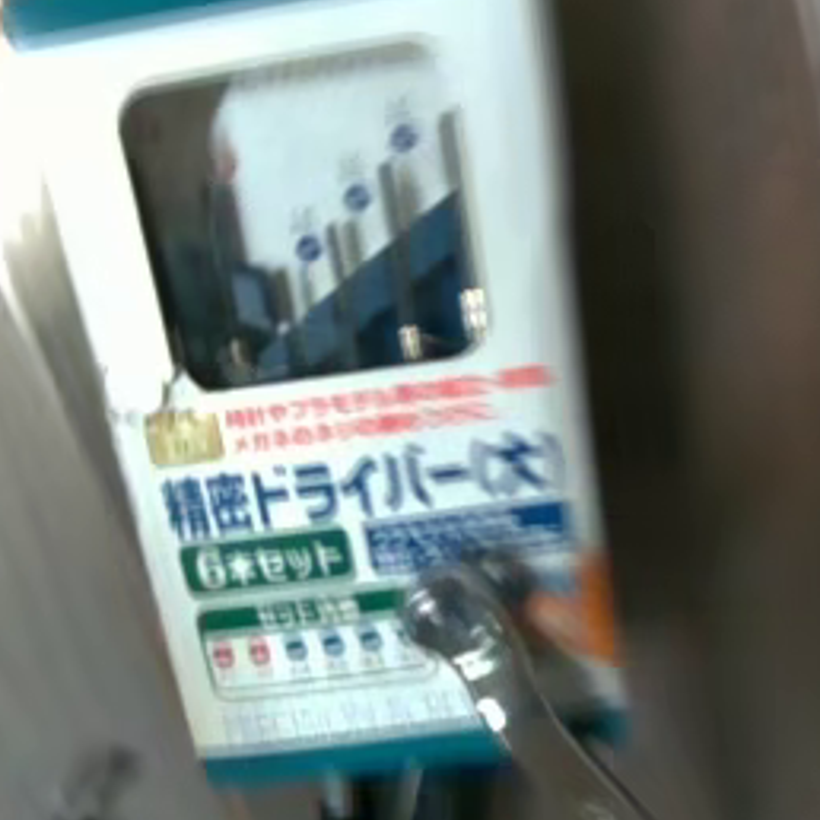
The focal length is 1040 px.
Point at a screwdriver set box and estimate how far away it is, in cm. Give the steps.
Location: (297, 119)
Endpoints: (107, 385), (575, 332)
Size in the image = √((575 − 107)² + (385 − 332)²) = 471 px
Physical size ≈ 7.1 cm
Depth = focal length × physical size / size in the image = 1040 × 7.1 / 471 = 15.7 cm
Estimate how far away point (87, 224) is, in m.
0.150
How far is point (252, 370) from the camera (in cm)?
15.6
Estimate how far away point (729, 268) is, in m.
0.191
